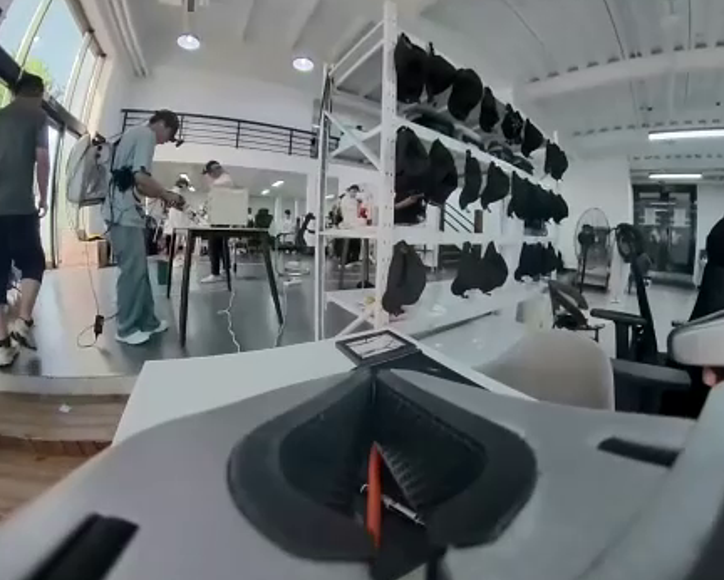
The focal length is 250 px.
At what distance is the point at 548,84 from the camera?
1.803 m

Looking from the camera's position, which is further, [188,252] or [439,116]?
[188,252]

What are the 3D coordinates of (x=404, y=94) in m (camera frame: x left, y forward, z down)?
(-0.159, 0.747, -0.714)

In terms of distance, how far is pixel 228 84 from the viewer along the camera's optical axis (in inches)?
141.61

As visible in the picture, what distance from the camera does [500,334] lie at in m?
2.026

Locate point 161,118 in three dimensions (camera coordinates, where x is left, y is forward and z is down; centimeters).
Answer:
(125.6, 107.8, -100.1)

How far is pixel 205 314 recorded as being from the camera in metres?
1.858

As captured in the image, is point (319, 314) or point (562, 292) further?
point (562, 292)

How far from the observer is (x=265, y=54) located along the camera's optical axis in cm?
356.8

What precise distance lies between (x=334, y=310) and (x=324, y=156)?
0.842m

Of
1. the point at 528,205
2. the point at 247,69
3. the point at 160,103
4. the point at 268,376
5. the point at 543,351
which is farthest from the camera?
the point at 247,69

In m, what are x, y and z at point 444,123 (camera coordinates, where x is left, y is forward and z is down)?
(-0.434, 1.081, -0.851)

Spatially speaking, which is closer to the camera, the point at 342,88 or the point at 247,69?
the point at 342,88

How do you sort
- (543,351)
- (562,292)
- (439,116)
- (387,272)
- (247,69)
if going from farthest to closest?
(247,69), (562,292), (439,116), (387,272), (543,351)

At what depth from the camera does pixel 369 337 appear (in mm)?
610

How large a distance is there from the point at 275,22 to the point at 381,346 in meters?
5.611

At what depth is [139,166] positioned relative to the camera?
102.7 cm

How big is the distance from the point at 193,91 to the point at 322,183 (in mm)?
4833

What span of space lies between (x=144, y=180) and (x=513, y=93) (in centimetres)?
326.8

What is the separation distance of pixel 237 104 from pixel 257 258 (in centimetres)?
314.6

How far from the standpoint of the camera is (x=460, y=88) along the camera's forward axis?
32.16 inches

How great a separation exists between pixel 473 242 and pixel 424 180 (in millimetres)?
452

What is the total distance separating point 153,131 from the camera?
1.068 m
